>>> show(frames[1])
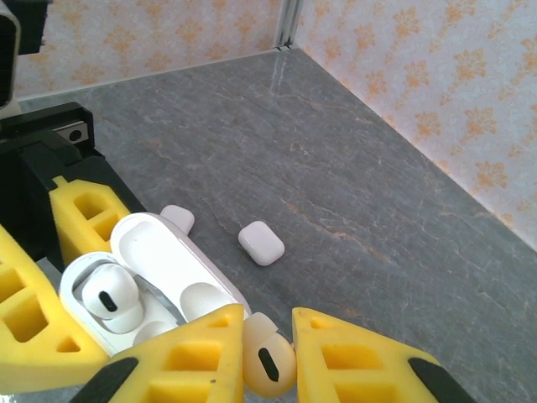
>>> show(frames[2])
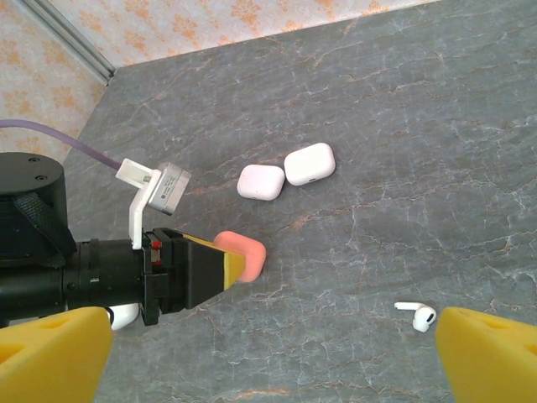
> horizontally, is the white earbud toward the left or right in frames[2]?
right
